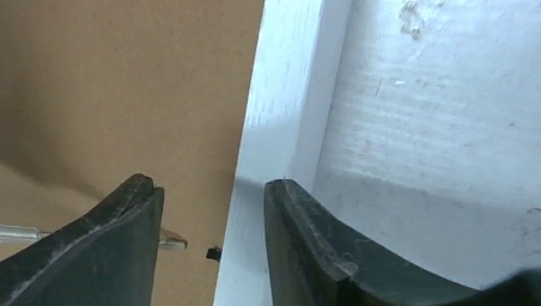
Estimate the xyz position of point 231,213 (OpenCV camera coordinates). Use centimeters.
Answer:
(-1.3, 1.9, 16.9)

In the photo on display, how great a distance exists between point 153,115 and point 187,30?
0.108 ft

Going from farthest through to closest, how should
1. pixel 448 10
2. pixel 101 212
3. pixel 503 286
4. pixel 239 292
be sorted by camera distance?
pixel 239 292 → pixel 448 10 → pixel 101 212 → pixel 503 286

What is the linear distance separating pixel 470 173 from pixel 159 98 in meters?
0.101

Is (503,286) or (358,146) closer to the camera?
(503,286)

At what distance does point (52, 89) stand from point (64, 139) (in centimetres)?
2.1

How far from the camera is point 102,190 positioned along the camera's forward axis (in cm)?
19.7

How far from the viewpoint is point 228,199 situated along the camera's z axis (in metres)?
0.173

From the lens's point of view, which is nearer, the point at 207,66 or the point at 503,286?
the point at 503,286

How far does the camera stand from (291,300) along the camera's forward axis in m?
0.102

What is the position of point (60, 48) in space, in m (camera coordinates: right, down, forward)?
(-0.081, -0.040, 0.191)

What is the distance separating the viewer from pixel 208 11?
0.161 meters

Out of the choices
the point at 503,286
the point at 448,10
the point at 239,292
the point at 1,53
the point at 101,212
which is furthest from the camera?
the point at 1,53

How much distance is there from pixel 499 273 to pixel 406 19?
0.079 m

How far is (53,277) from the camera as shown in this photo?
7.3cm

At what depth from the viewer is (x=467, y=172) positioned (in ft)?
0.519

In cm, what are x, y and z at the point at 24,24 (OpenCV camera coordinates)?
(-9.8, -5.1, 19.7)

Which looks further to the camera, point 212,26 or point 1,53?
point 1,53

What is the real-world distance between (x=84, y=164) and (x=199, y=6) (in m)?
0.080

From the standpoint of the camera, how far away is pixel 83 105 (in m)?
0.192

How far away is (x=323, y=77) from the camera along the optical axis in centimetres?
15.7

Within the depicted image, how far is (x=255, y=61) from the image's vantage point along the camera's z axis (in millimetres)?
153

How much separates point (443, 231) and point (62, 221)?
0.478 ft
